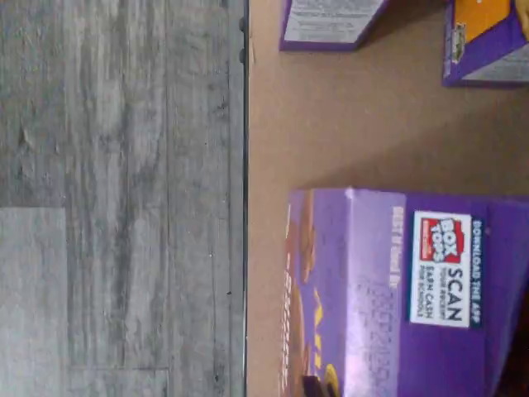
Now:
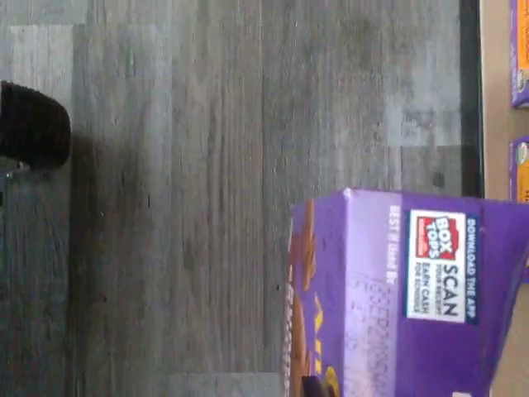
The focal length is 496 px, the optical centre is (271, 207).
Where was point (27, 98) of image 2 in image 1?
out of view
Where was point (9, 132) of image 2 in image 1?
out of view
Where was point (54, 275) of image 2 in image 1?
out of view
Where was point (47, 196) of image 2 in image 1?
out of view
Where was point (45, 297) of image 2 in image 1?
out of view
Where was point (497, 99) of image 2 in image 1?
out of view
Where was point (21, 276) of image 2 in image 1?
out of view
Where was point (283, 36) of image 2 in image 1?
out of view
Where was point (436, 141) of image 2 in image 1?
out of view
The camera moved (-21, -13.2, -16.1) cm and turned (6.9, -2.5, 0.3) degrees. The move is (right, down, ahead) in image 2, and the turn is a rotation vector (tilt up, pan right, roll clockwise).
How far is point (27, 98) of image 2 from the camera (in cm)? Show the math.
Match in image 1: out of view, so can't triangulate
Depth: about 39.6 cm
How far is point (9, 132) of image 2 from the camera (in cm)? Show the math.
Match in image 1: out of view, so can't triangulate
Depth: about 37.6 cm
